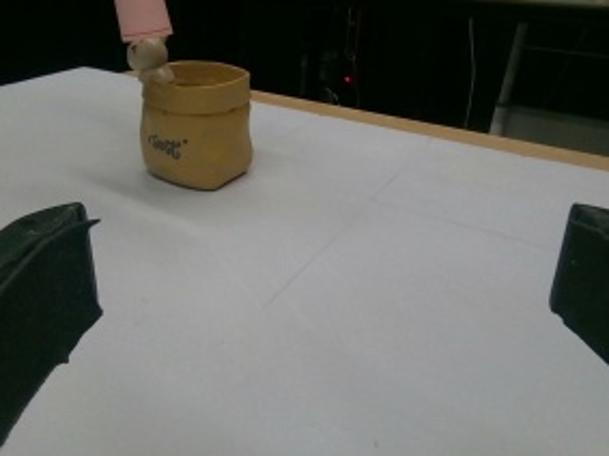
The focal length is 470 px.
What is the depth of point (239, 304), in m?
0.231
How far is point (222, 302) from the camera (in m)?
0.233
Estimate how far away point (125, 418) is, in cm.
17.5
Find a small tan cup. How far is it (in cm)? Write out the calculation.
Location: (196, 145)
Edges: (140, 124), (248, 124)
Size in pixels = 248 - 140 = 108 px
Physical size ≈ 7.7 cm
Depth = focal length · physical size / size in pixels = 470 · 7.7 / 108 = 33.5 cm
